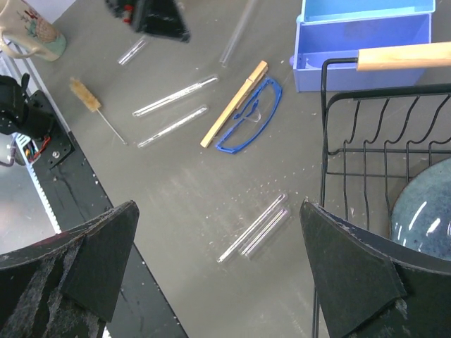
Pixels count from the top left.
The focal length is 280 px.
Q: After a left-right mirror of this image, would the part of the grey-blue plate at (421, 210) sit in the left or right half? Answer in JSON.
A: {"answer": "left"}
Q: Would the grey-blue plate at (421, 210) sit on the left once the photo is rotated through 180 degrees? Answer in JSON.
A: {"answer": "yes"}
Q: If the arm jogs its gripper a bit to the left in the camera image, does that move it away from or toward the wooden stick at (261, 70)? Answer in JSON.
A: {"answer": "away from"}
